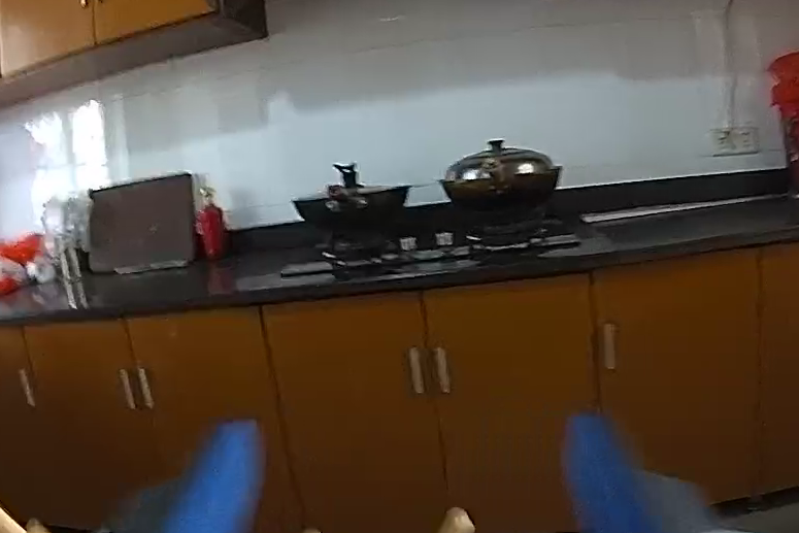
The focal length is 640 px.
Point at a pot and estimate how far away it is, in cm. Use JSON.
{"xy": [503, 180], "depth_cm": 154.1}
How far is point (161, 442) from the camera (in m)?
1.54
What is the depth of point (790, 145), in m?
1.71
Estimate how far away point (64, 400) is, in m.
1.56
